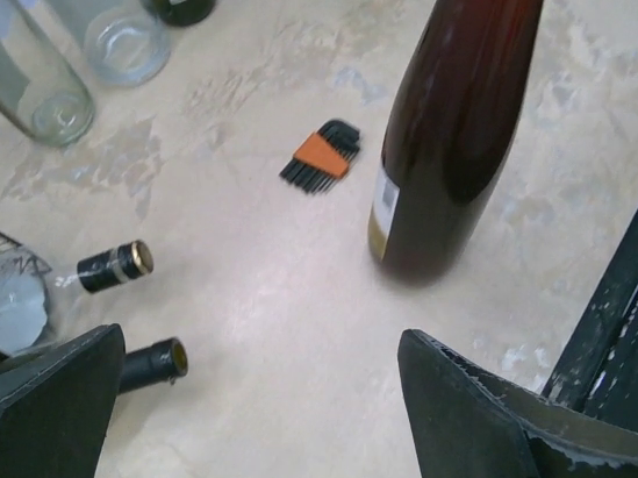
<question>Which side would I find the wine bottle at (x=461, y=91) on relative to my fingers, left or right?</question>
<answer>Right.</answer>
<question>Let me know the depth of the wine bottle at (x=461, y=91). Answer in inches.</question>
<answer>Estimated at 9.8 inches.</answer>
